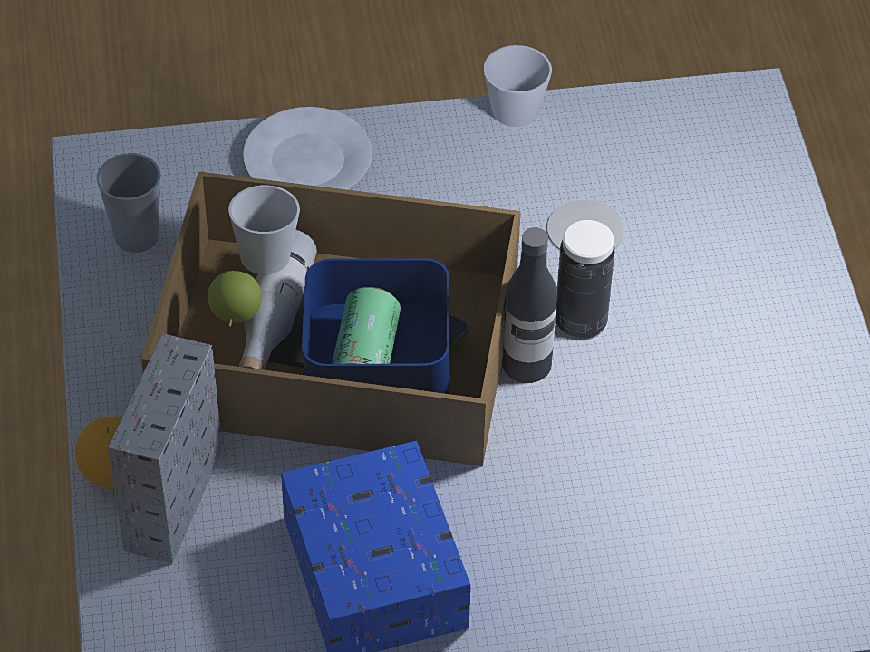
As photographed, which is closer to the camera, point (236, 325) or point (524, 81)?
point (236, 325)

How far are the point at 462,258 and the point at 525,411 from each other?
233mm

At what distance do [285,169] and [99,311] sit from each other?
1.066 ft

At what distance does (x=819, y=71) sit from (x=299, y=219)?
5.939 ft

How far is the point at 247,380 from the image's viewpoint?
274.5 cm

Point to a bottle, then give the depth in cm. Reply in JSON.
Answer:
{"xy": [530, 312], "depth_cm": 277.9}

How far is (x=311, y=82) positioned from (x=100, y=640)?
1.996 meters

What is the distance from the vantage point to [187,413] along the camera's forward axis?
8.603 ft

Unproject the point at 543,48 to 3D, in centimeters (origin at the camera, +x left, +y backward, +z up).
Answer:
(-20.6, -453.0, 52.7)

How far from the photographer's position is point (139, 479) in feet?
8.515

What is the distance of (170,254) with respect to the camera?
300.7cm

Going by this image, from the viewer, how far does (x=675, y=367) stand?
9.511ft

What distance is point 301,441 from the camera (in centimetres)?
281.9

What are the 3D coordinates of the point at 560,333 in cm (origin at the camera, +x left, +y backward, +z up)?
(-15.4, -293.1, -0.9)

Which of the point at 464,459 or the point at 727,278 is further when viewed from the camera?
the point at 727,278

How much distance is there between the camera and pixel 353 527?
263.5cm

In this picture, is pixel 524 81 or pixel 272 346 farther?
pixel 524 81

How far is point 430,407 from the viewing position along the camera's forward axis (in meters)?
2.730
